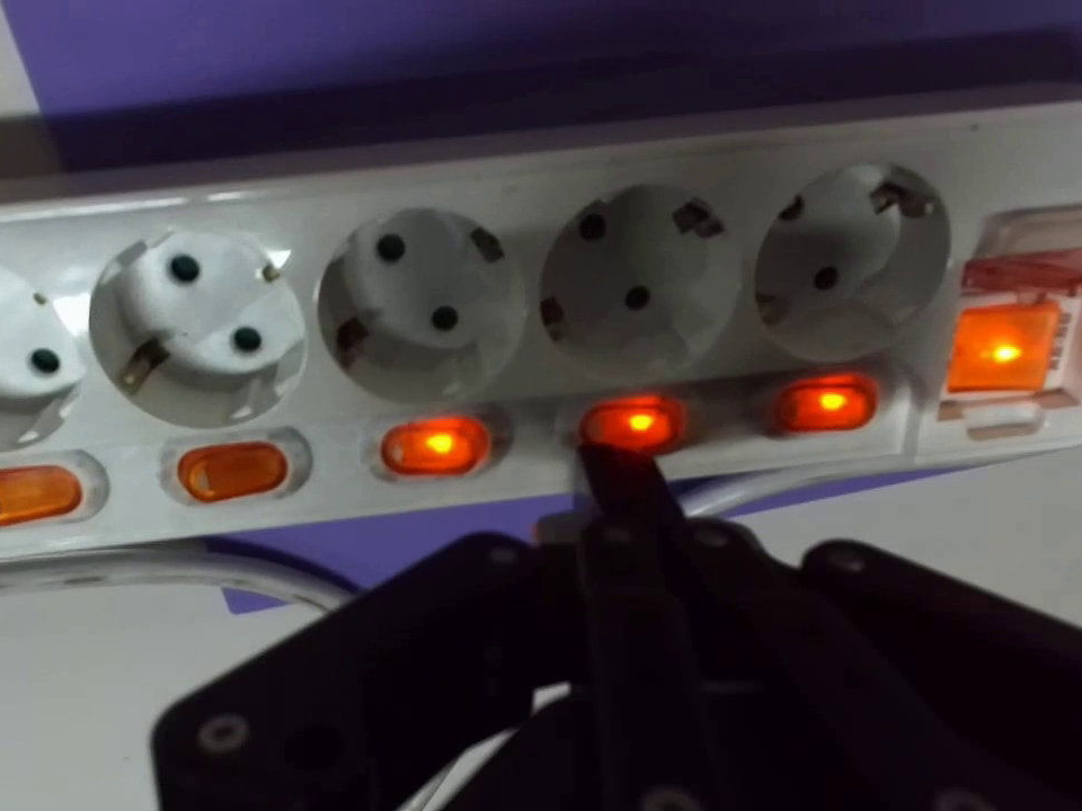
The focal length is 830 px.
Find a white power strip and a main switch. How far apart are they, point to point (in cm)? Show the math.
White power strip: at (331, 497), depth ≈ 17.6 cm
Main switch: at (1004, 348), depth ≈ 17.5 cm
Difference in the image plane ≈ 14.6 cm
Depth difference = 17.6 - 17.5 = 0.1 cm
Straight-line distance = √(difference in the image plane² + depth difference²) = √(14.6² + 0.1²) = 14.6 cm
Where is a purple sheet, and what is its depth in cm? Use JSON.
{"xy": [534, 46], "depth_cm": 17.5}
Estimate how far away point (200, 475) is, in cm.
16.8
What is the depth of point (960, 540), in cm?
24.8
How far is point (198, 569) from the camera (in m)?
0.212
